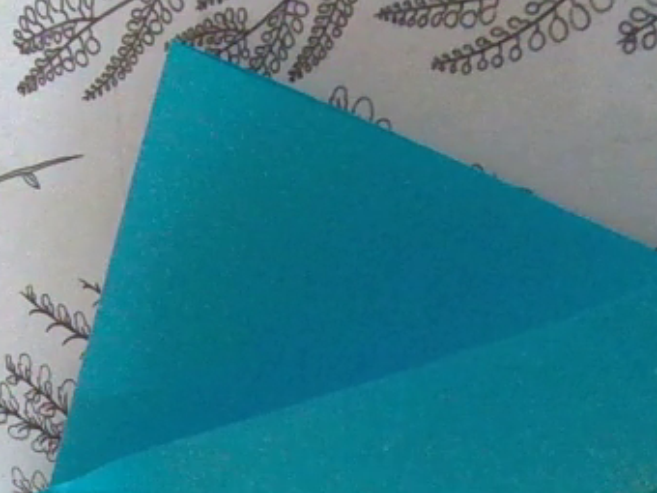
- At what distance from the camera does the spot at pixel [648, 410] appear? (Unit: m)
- 0.073 metres
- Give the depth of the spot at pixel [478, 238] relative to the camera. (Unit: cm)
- 8.0 centimetres
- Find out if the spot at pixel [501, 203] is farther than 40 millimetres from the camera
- yes
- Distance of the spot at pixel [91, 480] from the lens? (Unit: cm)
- 9.6 centimetres
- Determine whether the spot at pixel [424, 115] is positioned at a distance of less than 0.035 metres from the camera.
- no
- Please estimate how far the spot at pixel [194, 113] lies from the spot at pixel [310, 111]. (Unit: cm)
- 1.4 centimetres
